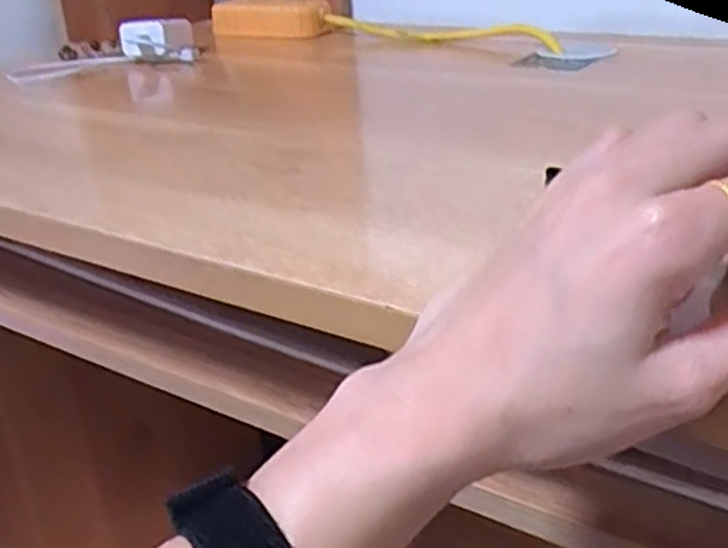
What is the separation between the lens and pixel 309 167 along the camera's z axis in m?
0.433

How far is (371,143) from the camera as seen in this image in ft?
3.038

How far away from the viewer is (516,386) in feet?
0.712

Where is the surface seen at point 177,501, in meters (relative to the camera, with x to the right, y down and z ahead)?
(-0.051, 0.062, 0.223)

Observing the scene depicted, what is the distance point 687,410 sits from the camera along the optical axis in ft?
0.708

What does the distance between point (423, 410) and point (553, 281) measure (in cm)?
5.0

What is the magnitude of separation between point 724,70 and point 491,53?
0.189m

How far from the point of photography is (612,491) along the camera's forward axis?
13.60 inches

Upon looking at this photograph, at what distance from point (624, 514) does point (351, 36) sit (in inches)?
25.14

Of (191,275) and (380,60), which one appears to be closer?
(191,275)

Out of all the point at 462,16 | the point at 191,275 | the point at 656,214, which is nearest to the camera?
the point at 656,214

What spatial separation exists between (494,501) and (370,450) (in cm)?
14.7

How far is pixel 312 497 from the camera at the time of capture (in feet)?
0.703

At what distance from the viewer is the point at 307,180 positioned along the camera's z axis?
413 mm

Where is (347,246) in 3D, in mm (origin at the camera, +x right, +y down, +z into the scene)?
(-7, -11, 337)

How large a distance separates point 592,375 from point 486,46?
0.552 metres

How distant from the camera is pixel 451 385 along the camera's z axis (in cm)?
22.2

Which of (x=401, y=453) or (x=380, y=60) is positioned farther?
(x=380, y=60)

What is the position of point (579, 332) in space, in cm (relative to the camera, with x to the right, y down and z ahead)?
(5.6, 1.5, 21.2)

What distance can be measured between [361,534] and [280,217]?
190 millimetres

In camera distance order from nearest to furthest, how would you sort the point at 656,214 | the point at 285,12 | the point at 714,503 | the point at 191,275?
1. the point at 656,214
2. the point at 714,503
3. the point at 191,275
4. the point at 285,12

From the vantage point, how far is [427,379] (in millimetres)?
227
